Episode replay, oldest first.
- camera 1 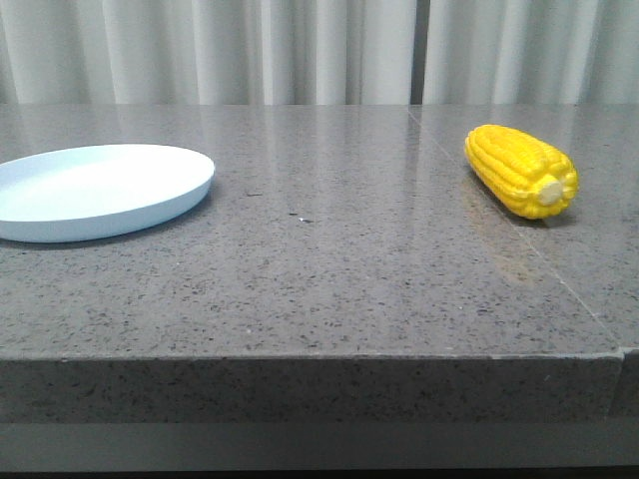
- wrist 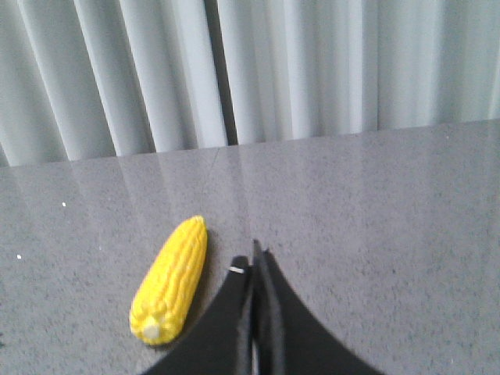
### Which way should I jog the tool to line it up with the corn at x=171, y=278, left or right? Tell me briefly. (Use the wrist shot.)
From what I can see, left.

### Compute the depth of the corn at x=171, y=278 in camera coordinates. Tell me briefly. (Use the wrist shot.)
Somewhere near 34.5 cm.

